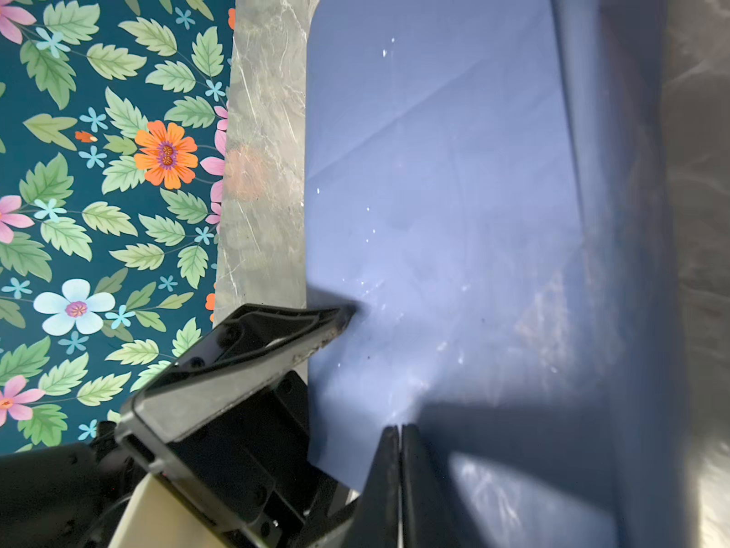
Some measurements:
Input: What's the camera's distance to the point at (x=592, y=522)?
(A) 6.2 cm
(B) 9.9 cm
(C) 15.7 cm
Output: (A) 6.2 cm
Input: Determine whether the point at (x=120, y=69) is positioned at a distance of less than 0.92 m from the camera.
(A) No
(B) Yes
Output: (B) Yes
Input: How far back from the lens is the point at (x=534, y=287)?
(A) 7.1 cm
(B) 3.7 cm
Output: (A) 7.1 cm
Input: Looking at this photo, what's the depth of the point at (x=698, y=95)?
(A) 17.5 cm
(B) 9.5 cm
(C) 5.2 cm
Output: (B) 9.5 cm
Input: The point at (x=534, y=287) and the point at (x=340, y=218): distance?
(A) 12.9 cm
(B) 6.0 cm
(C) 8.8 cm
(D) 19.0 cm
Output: (C) 8.8 cm
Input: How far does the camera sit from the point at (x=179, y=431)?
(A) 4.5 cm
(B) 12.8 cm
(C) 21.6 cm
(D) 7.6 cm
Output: (B) 12.8 cm
